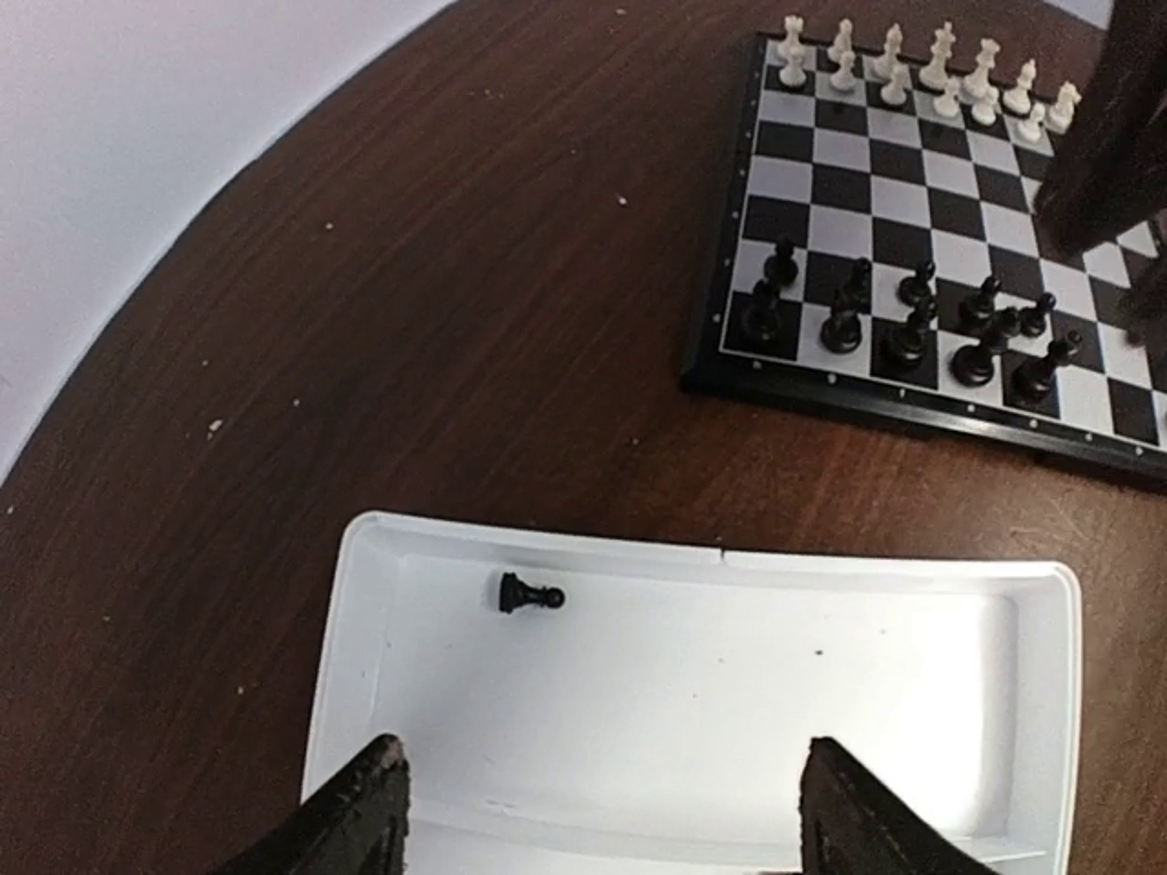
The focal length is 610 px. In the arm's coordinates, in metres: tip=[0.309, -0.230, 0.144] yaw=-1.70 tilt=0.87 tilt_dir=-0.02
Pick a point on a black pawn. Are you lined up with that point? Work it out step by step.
Black pawn: at (516, 593)
Going straight down, the gripper lands at: (651, 747)
Error right in the image ≈ -0.049 m
Error up in the image ≈ 0.057 m
Image right, in the arm's axes = (cos(yaw), sin(yaw)) = (cos(-1.70), sin(-1.70)) = (-0.129, -0.992)
Image up, in the arm's axes = (-sin(yaw), cos(yaw)) = (0.992, -0.129)
Move = error right × image right + error up × image up = -0.049 × (-0.129, -0.992) + 0.057 × (0.992, -0.129) = (0.063, 0.041) m
New position = tip + move = (0.309, -0.230) + (0.063, 0.041) = (0.372, -0.189) m
Length of the move = √(0.063² + 0.041²) = 0.075 m
Lined up (within 0.02 m)? 0.075 ≥ 0.02, so no
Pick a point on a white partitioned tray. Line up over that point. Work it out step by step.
White partitioned tray: at (617, 733)
Going straight down, the gripper lands at: (651, 747)
Error right in the image ≈ -0.012 m
Error up in the image ≈ 0.006 m
Image right, in the arm's axes = (cos(yaw), sin(yaw)) = (cos(-1.70), sin(-1.70)) = (-0.129, -0.992)
Image up, in the arm's axes = (-sin(yaw), cos(yaw)) = (0.992, -0.129)
Move = error right × image right + error up × image up = -0.012 × (-0.129, -0.992) + 0.006 × (0.992, -0.129) = (0.007, 0.011) m
New position = tip + move = (0.309, -0.230) + (0.007, 0.011) = (0.316, -0.219) m
Length of the move = √(0.007² + 0.011²) = 0.013 m
Lined up to begin with (within 0.02 m)? 0.013 < 0.02, so yes
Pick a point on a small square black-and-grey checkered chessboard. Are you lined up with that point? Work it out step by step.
Small square black-and-grey checkered chessboard: at (852, 177)
Going straight down, the gripper lands at: (651, 747)
Error right in the image ≈ 0.117 m
Error up in the image ≈ 0.258 m
Image right, in the arm's axes = (cos(yaw), sin(yaw)) = (cos(-1.70), sin(-1.70)) = (-0.129, -0.992)
Image up, in the arm's axes = (-sin(yaw), cos(yaw)) = (0.992, -0.129)
Move = error right × image right + error up × image up = 0.117 × (-0.129, -0.992) + 0.258 × (0.992, -0.129) = (0.241, -0.149) m
New position = tip + move = (0.309, -0.230) + (0.241, -0.149) = (0.550, -0.379) m
Length of the move = √(0.241² + (-0.149)²) = 0.283 m
Lined up (within 0.02 m)? 0.283 ≥ 0.02, so no
